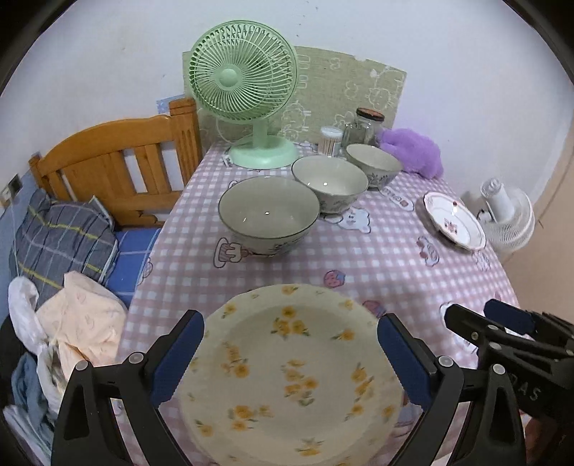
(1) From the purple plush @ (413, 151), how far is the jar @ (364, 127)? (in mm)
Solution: Around 166 mm, point to point.
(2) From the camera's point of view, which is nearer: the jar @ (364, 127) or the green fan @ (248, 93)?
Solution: The green fan is the nearer one.
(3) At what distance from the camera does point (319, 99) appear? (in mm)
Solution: 482 mm or so.
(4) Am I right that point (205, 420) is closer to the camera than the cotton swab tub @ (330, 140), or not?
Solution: Yes.
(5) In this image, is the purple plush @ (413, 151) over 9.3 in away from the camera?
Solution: Yes.
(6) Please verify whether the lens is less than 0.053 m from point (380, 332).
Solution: No.
